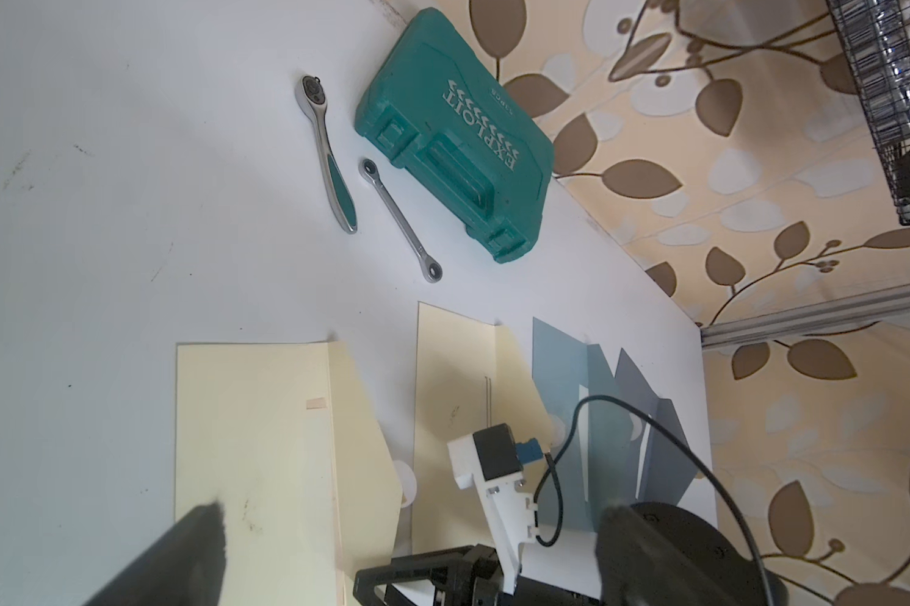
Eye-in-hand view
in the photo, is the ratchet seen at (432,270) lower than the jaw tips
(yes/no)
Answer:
No.
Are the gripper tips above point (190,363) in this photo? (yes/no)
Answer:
No.
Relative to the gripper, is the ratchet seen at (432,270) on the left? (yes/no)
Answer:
no
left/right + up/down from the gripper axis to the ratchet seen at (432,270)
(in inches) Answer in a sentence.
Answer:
Move the gripper 0.9 in to the right and 3.4 in down.
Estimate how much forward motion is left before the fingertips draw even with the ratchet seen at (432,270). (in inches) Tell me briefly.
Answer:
Roughly 13.3 in ahead of the tips.
